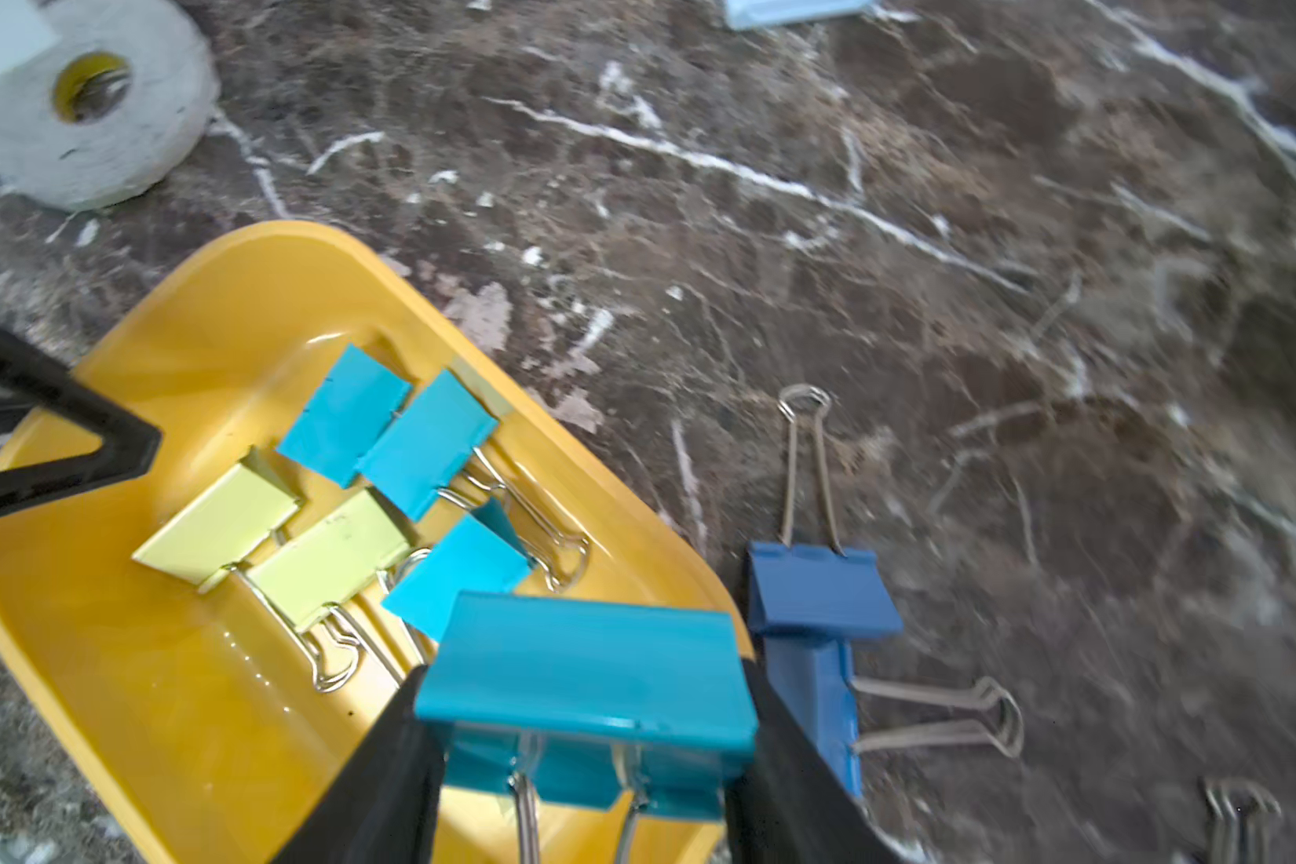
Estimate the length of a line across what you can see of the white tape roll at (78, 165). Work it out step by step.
Physical span ≈ 12.0 cm
Opposite edges: (30, 197), (174, 3)
Span in pixels = √((174 − 30)² + (197 − 3)²) = 242 px
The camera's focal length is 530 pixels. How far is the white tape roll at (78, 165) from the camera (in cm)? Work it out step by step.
Depth = focal length × physical span / span in pixels = 530 × 12.0 / 242 = 26.3 cm
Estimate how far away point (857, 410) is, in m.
0.236
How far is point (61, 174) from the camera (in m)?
0.265
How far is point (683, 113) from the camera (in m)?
0.272
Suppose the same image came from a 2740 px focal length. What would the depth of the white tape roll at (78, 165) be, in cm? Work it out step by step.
Depth = focal length × physical span / span in pixels = 2740 × 12.0 / 242 = 135.9 cm
